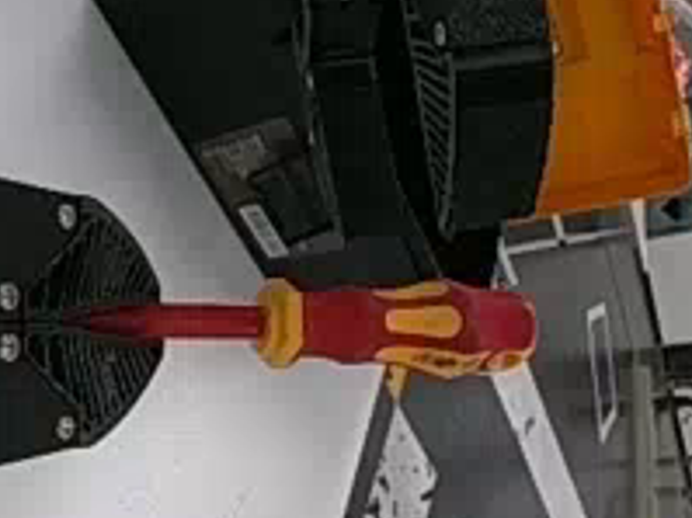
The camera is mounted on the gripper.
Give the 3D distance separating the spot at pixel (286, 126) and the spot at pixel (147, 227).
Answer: 11.2 centimetres
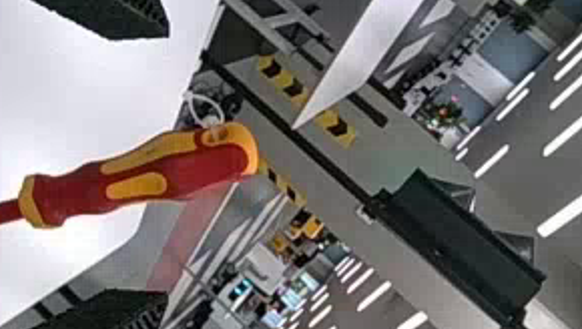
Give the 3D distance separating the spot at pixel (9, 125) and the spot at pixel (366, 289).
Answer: 970.7 centimetres
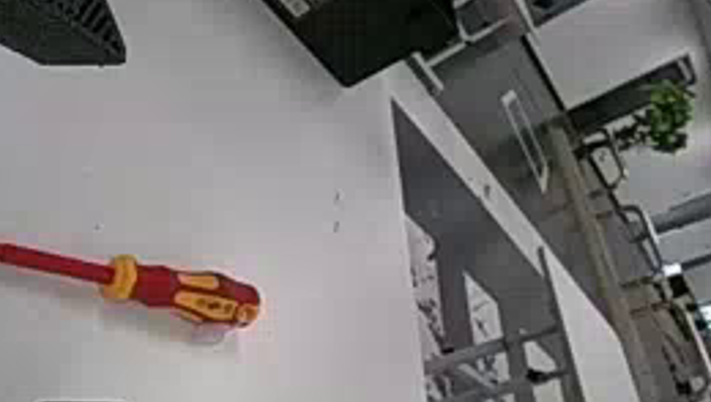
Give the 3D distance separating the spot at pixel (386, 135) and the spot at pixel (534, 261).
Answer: 413.3 centimetres
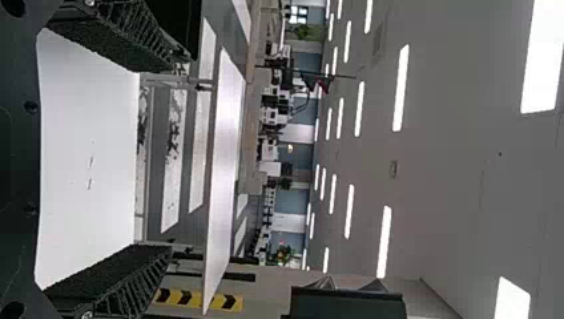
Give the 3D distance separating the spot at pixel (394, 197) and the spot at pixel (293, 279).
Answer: 211.6 centimetres
